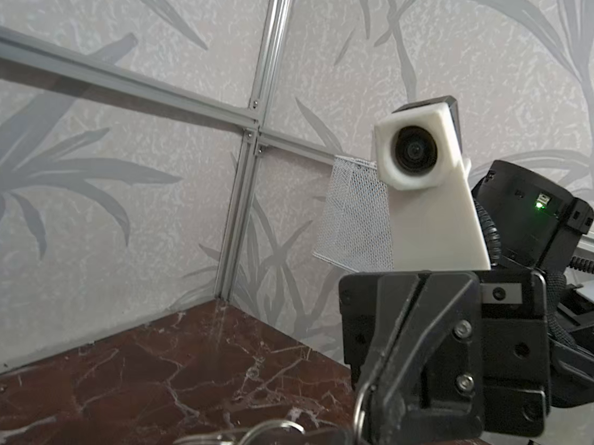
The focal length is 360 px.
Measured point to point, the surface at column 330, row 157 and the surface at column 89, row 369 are 51.9 cm apart.
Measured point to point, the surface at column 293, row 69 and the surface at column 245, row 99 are 11.9 cm apart.
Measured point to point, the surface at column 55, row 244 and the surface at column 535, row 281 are 64.5 cm apart.
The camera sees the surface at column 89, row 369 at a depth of 57.6 cm.
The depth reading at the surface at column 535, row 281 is 14.5 cm.
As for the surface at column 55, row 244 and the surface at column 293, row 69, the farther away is the surface at column 293, row 69.
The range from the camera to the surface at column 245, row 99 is 81.6 cm.
